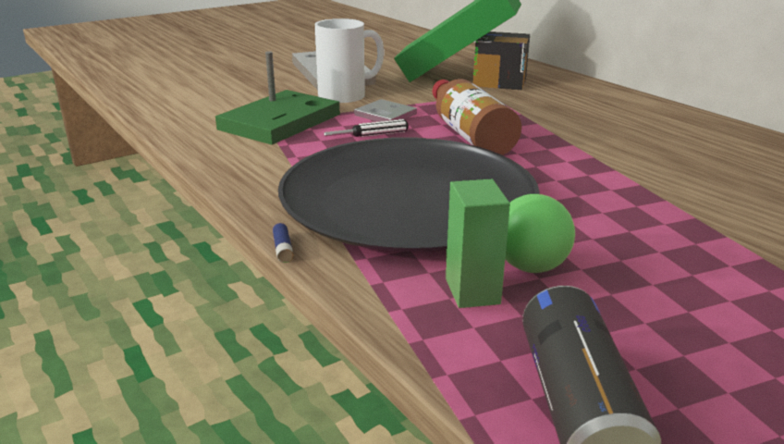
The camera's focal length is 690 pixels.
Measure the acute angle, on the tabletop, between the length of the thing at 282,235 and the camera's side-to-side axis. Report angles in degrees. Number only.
77
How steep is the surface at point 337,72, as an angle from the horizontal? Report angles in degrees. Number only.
90
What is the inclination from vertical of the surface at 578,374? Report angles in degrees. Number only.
61
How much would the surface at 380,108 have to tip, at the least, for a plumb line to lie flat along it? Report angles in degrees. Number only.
87
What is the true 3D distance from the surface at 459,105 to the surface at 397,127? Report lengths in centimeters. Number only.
9
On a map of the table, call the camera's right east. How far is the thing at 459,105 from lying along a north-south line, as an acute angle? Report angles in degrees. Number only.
18
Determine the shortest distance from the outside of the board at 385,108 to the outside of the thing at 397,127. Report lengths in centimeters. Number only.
2
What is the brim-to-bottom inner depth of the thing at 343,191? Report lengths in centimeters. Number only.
2
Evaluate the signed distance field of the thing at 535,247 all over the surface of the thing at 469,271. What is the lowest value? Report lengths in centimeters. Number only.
1
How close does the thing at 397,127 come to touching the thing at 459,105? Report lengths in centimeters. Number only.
4
